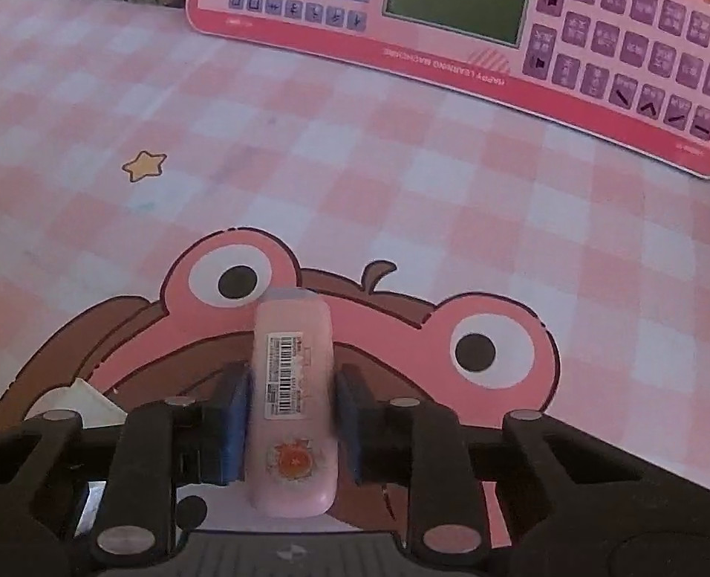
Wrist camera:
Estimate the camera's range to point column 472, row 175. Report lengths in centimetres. 23.0 centimetres
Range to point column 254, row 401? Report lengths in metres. 0.125 metres
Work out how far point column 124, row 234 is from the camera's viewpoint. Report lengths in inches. 8.2 inches
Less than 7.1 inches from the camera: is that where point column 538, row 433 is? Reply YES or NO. YES
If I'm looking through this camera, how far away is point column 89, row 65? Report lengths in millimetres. 283 millimetres
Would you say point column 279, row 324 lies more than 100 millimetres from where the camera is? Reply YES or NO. YES
